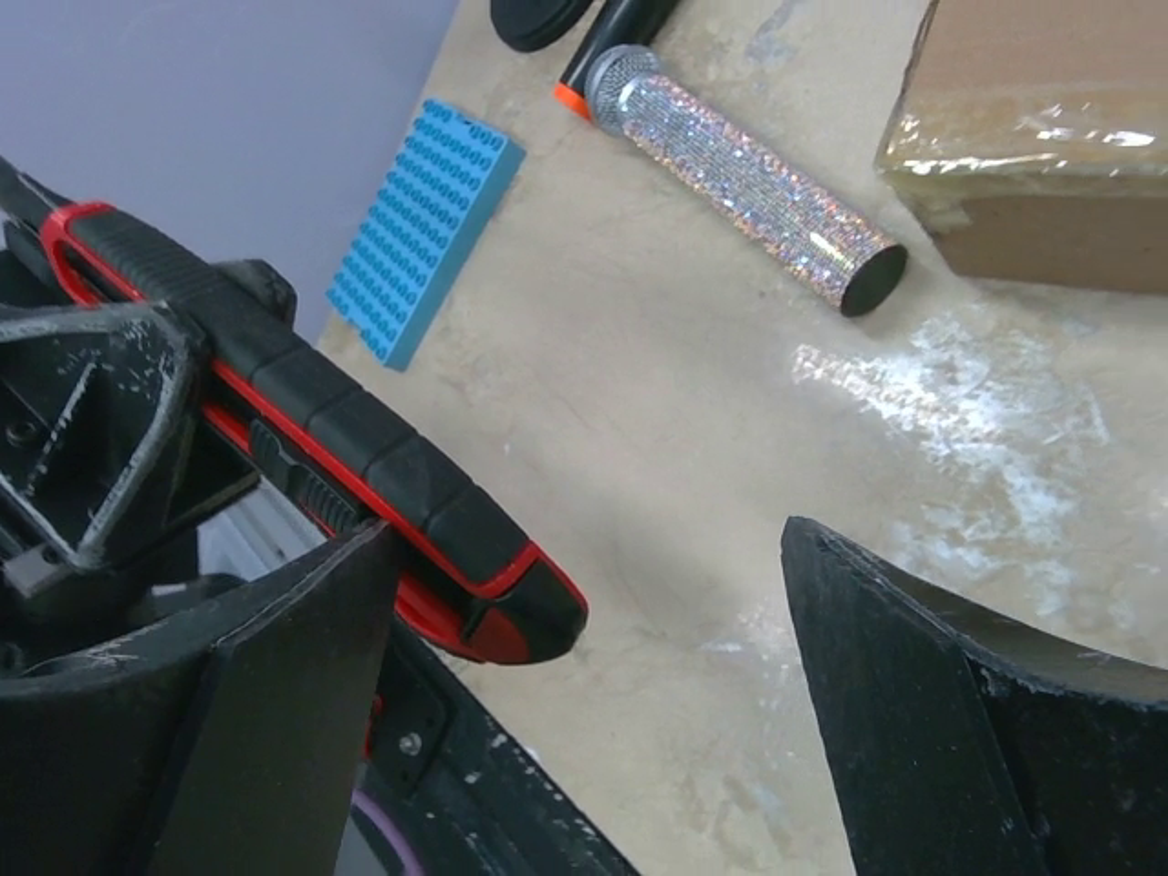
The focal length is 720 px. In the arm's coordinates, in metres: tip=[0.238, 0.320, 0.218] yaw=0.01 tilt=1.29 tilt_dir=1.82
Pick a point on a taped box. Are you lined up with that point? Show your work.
Taped box: at (1024, 150)
Where the gripper would land if it went straight down: (905, 612)
Error right in the picture: about 0.083 m
Error up in the picture: about 0.117 m
Picture right, in the arm's axes = (cos(yaw), sin(yaw)) = (cos(0.01), sin(0.01)) = (1.000, 0.010)
Picture up, in the arm's axes = (-sin(yaw), cos(yaw)) = (-0.010, 1.000)
Move = error right * picture right + error up * picture up = 0.083 * (1.000, 0.010) + 0.117 * (-0.010, 1.000) = (0.082, 0.118) m
Goal = tip + move = (0.238, 0.320) + (0.082, 0.118) = (0.320, 0.438) m
Length of the move = sqrt(0.082^2 + 0.118^2) = 0.144 m
Lined up (within 0.02 m)? 0.144 >= 0.02, so no
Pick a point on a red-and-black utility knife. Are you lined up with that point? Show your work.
Red-and-black utility knife: at (484, 594)
Where the gripper would land if it went straight down: (905, 612)
Error right in the picture: about -0.012 m
Error up in the picture: about -0.013 m, after correcting for the viewing angle (in raw pixels, the point is above the landing spot)
Picture right, in the arm's axes = (cos(yaw), sin(yaw)) = (cos(0.01), sin(0.01)) = (1.000, 0.010)
Picture up, in the arm's axes = (-sin(yaw), cos(yaw)) = (-0.010, 1.000)
Move = error right * picture right + error up * picture up = -0.012 * (1.000, 0.010) + (-0.013) * (-0.010, 1.000) = (-0.012, -0.013) m
Goal = tip + move = (0.238, 0.320) + (-0.012, -0.013) = (0.226, 0.307) m
Length of the move = sqrt((-0.012)^2 + (-0.013)^2) = 0.018 m
Lined up (within 0.02 m)? 0.018 < 0.02, so yes
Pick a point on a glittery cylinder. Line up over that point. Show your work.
Glittery cylinder: at (833, 250)
Where the gripper would land if it went straight down: (905, 612)
Error right in the picture: about 0.003 m
Error up in the picture: about 0.150 m
Picture right, in the arm's axes = (cos(yaw), sin(yaw)) = (cos(0.01), sin(0.01)) = (1.000, 0.010)
Picture up, in the arm's axes = (-sin(yaw), cos(yaw)) = (-0.010, 1.000)
Move = error right * picture right + error up * picture up = 0.003 * (1.000, 0.010) + 0.150 * (-0.010, 1.000) = (0.002, 0.150) m
Goal = tip + move = (0.238, 0.320) + (0.002, 0.150) = (0.240, 0.470) m
Length of the move = sqrt(0.002^2 + 0.150^2) = 0.150 m
Lined up before the move (within 0.02 m)? 0.150 >= 0.02, so no
